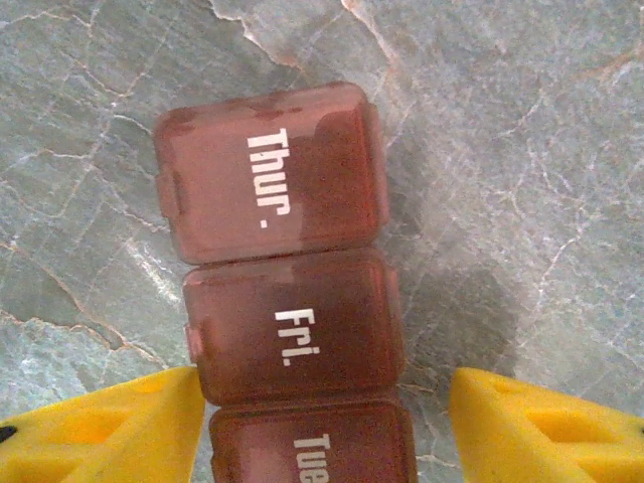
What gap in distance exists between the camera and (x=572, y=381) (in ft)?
0.307

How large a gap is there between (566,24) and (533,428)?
0.080 metres

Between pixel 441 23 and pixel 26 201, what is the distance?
0.107 metres

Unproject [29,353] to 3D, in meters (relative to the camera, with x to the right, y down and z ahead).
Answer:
(-0.079, 0.031, 0.103)

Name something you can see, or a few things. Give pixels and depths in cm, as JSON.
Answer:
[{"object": "containers", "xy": [291, 321], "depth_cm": 7.4}]

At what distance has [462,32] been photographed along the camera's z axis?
84 millimetres

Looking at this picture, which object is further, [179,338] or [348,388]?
[179,338]

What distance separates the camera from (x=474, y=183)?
88 mm

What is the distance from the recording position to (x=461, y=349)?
3.72 inches

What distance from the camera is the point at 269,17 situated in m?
0.086

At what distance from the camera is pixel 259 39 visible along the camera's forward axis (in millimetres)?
87

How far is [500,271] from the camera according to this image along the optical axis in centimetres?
9.1

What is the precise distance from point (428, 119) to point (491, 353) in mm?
57

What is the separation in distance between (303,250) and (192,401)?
0.044 metres

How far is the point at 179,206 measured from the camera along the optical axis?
72mm

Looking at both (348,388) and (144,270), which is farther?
(144,270)

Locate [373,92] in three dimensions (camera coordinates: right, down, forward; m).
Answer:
(0.011, -0.032, 0.087)
